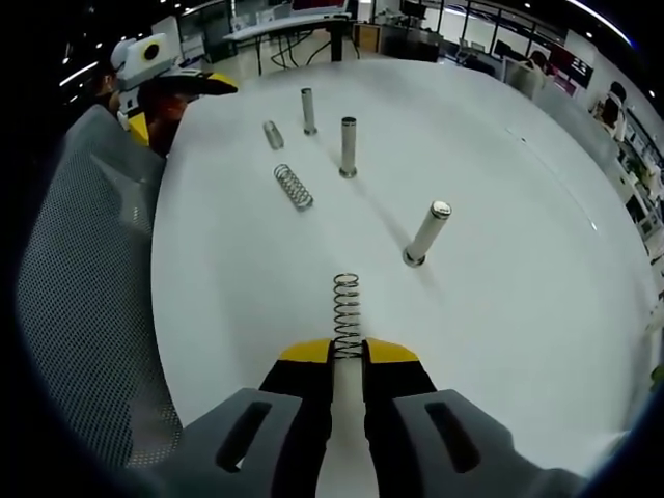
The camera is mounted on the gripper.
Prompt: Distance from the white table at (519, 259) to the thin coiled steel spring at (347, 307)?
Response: roughly 0.165 meters

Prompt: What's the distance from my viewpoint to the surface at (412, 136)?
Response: roughly 0.244 meters

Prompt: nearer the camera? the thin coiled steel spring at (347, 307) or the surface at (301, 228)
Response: the thin coiled steel spring at (347, 307)

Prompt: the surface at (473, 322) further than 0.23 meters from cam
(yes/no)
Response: no

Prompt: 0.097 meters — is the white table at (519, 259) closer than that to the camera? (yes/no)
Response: no

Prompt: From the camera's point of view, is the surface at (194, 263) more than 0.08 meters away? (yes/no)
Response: yes

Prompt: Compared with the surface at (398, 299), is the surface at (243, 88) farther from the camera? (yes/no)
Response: yes

